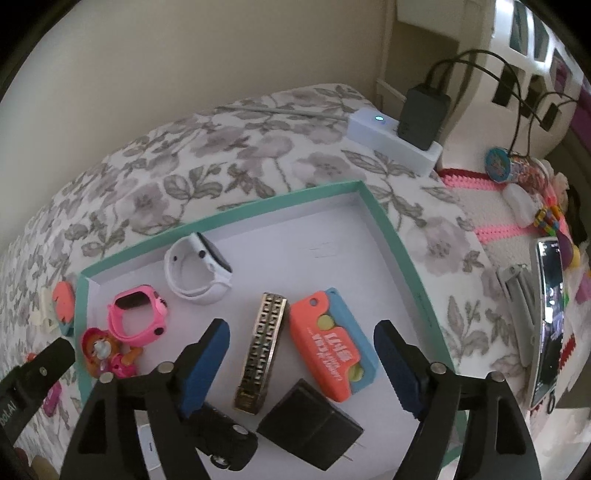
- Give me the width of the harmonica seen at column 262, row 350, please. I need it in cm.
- Something like 1.6 cm.
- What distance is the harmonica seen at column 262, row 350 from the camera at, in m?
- Its depth is about 0.130 m.
